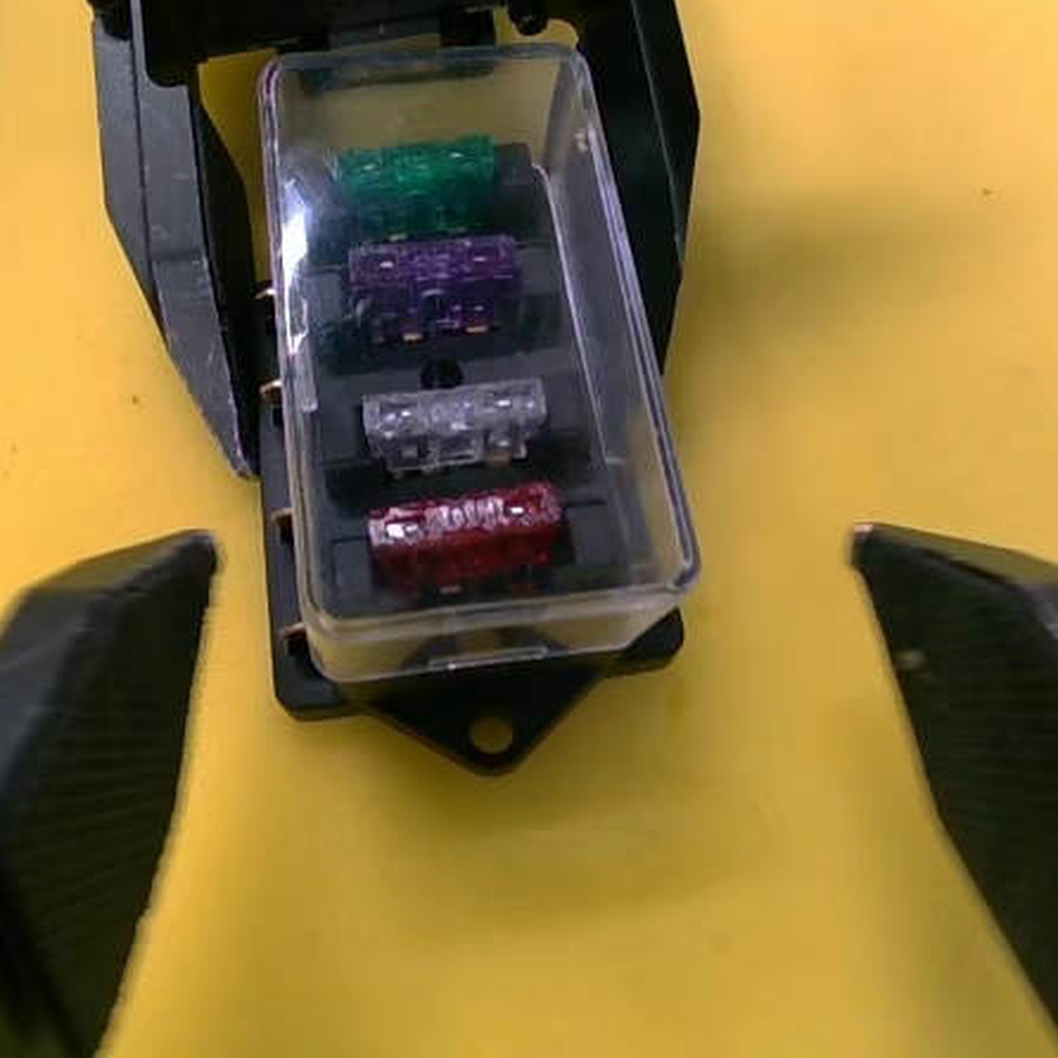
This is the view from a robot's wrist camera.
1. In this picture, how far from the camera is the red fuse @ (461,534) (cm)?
10.3 centimetres
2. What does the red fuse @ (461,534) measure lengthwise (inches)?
0.8 inches
